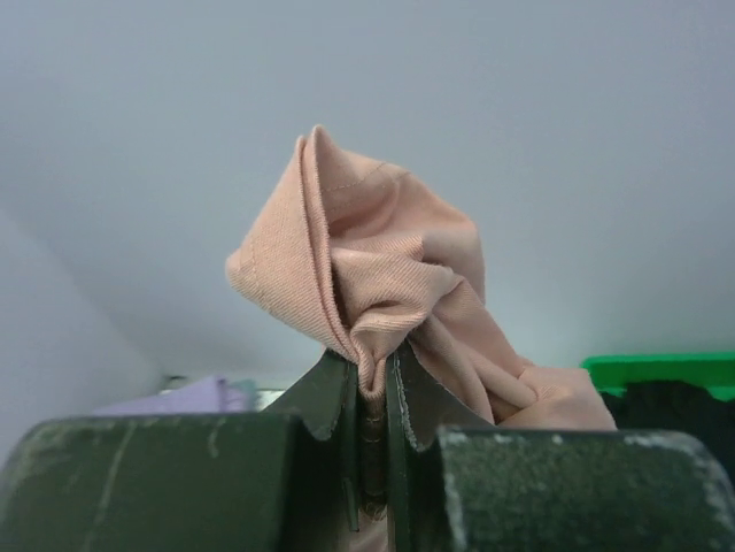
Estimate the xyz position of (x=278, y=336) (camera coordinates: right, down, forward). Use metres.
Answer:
(-0.162, 0.088, 0.748)

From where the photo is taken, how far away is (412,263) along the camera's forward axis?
112 mm

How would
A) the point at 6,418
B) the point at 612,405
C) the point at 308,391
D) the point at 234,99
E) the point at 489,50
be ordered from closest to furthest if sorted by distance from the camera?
1. the point at 308,391
2. the point at 489,50
3. the point at 234,99
4. the point at 612,405
5. the point at 6,418

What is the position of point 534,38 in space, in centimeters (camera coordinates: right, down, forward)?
(13.7, -21.1, 38.7)

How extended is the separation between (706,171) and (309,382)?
19.56 inches

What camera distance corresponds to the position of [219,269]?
665 mm

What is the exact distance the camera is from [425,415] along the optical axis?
0.077 metres

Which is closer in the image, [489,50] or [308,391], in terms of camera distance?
[308,391]

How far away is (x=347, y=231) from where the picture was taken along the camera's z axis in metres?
0.120

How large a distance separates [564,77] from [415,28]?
141 millimetres

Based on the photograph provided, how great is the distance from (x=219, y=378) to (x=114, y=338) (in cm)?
26.1

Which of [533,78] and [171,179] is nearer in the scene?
[533,78]

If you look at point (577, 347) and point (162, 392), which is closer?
point (577, 347)

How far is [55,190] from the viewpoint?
624 millimetres

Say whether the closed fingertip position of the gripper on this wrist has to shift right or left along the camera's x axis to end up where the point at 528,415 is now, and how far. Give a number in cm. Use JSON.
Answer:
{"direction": "right", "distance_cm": 5.3}

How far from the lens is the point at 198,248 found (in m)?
0.643

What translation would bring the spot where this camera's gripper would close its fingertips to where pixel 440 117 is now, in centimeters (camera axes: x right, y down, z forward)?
(6.5, -18.3, 30.1)

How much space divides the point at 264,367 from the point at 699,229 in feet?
2.226

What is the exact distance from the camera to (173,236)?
0.636m

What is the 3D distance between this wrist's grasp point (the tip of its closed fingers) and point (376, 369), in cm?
4.1

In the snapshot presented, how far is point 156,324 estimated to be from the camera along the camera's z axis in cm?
79.5

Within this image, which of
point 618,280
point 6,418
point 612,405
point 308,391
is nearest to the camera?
point 308,391

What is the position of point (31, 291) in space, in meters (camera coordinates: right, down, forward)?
(-0.569, 0.014, 0.736)

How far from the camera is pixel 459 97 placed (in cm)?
43.2

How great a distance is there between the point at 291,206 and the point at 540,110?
389 millimetres

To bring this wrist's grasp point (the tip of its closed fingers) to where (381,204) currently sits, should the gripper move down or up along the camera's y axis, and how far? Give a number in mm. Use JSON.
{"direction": "up", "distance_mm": 40}

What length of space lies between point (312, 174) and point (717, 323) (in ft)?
2.085
